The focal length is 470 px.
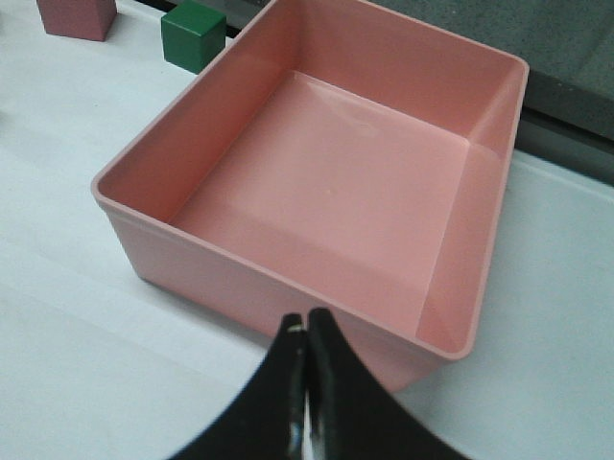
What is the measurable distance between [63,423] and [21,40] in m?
0.399

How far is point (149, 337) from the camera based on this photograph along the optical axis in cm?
33.3

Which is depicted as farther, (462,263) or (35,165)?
(35,165)

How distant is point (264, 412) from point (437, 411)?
0.991ft

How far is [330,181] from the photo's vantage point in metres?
0.447

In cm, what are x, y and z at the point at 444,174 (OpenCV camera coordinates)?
(14.2, -4.5, 47.8)

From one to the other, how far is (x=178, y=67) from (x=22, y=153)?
0.183m

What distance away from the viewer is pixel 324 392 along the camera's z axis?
8.0cm

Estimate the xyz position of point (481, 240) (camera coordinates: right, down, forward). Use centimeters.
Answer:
(12.1, 1.4, 32.3)

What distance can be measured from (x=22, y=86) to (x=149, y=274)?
25.6 cm

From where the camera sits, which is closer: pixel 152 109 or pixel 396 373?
pixel 396 373

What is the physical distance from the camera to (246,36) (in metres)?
0.397

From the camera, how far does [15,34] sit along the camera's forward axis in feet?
1.637

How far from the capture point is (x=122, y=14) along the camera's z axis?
21.61 inches

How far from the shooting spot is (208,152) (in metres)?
0.412

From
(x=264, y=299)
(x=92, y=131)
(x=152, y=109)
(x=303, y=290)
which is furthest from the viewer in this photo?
(x=152, y=109)

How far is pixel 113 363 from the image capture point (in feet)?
1.046

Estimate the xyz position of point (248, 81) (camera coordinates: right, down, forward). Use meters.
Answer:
(-0.051, -0.126, 0.436)

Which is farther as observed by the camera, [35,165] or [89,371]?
[35,165]

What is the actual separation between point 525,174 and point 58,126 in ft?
1.521

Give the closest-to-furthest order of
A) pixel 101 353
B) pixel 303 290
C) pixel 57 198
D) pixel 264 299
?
pixel 303 290, pixel 264 299, pixel 101 353, pixel 57 198

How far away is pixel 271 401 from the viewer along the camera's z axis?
0.247 feet

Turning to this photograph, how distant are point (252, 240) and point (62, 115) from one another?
22.2cm
